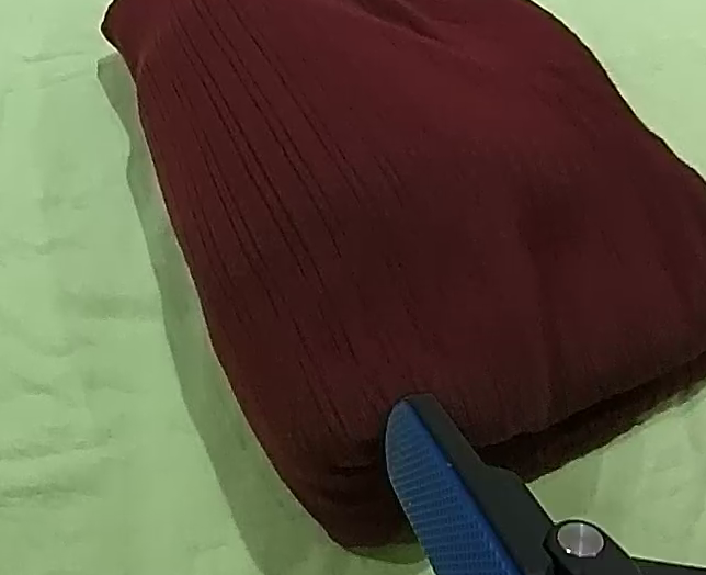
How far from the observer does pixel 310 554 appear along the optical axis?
221 mm

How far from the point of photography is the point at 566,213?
242 mm

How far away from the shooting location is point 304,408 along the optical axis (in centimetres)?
18.8

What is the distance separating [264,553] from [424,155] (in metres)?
0.14

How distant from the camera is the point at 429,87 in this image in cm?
24.3

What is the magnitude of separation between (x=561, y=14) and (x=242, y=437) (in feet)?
1.07

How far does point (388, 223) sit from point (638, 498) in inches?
6.03

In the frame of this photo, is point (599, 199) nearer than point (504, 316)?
No

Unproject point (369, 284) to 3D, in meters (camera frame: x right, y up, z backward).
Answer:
(0.005, 0.001, -0.197)

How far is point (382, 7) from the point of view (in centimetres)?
29.9

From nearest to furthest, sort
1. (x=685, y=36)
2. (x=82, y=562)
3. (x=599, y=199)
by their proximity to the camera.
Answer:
(x=82, y=562) → (x=599, y=199) → (x=685, y=36)

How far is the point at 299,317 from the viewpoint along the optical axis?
197 mm

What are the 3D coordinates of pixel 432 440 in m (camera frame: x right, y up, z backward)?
(0.014, -0.025, -0.109)

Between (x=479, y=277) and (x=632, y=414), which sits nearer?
(x=479, y=277)

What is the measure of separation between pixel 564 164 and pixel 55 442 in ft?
0.72

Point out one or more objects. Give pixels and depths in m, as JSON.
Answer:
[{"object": "dark red ribbed garment", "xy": [409, 182], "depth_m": 0.209}]

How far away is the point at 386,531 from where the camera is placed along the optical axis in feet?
0.72

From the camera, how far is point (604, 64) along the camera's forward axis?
0.37 metres
